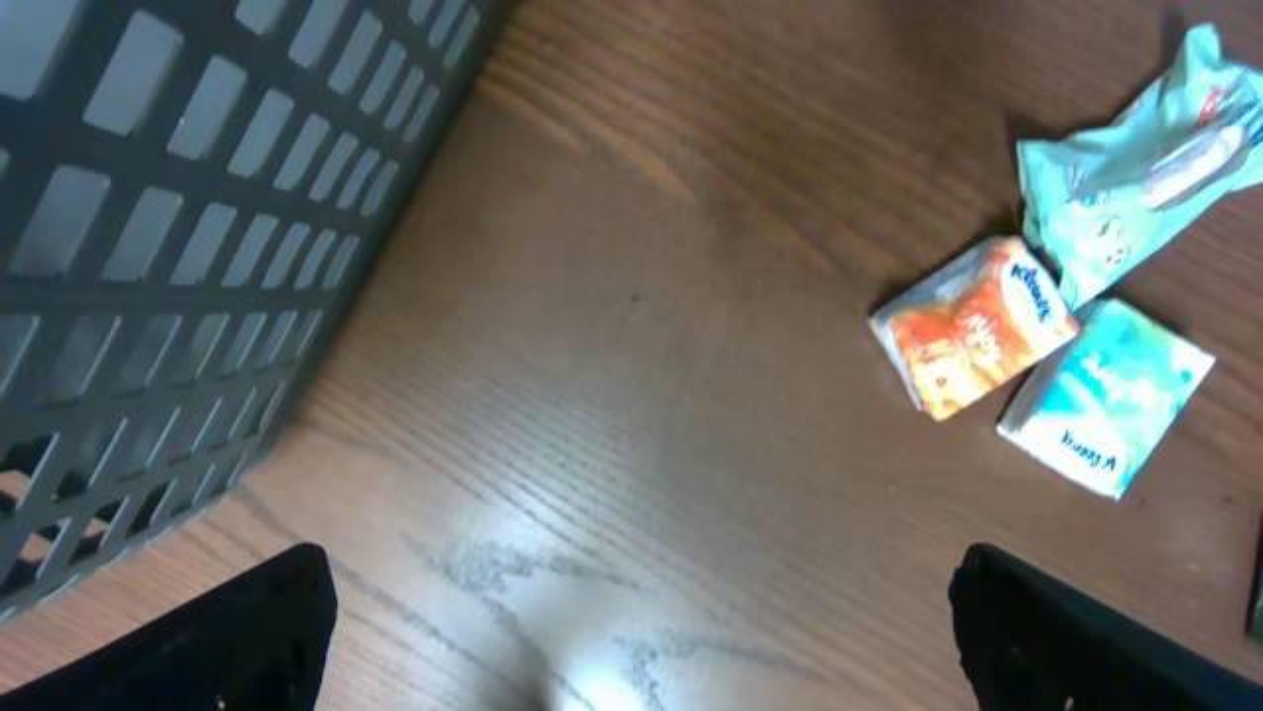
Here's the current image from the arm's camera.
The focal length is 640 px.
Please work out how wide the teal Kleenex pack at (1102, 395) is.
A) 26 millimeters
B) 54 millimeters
B
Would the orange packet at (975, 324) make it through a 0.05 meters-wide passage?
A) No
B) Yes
A
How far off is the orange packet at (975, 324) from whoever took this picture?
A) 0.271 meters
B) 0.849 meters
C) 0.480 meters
A
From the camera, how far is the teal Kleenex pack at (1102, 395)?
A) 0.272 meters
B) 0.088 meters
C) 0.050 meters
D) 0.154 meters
A
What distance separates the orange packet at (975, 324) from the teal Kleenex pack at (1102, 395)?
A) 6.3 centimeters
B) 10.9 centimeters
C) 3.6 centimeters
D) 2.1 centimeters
A
